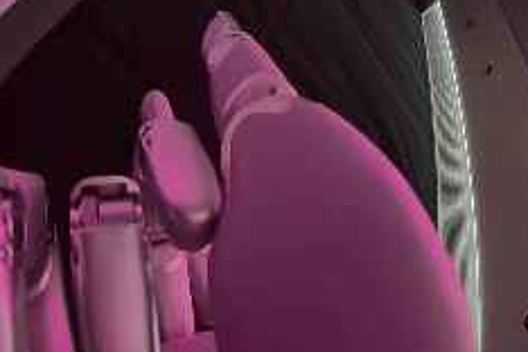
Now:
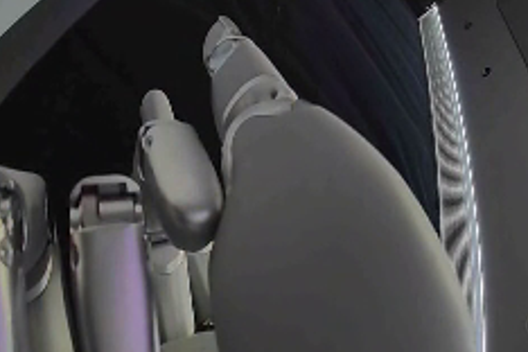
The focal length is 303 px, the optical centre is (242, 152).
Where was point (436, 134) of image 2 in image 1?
[436, 131]
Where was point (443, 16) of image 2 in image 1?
[445, 13]
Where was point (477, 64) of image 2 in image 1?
[478, 62]
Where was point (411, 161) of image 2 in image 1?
[411, 158]
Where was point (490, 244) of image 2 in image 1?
[487, 243]
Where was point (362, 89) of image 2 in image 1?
[363, 82]
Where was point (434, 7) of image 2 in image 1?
[436, 3]
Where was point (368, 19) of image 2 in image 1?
[371, 13]
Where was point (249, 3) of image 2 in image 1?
out of view
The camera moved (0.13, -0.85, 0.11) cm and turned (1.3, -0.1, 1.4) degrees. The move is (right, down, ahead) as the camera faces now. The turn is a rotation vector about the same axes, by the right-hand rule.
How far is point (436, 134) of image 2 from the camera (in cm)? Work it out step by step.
Match in image 1: (436, 131)
Lens distortion: too large to triangulate
Depth by eye ≈ 167.8 cm
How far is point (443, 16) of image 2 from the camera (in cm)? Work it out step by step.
Match in image 1: (445, 13)
Lens distortion: too large to triangulate
Depth by eye ≈ 219.4 cm
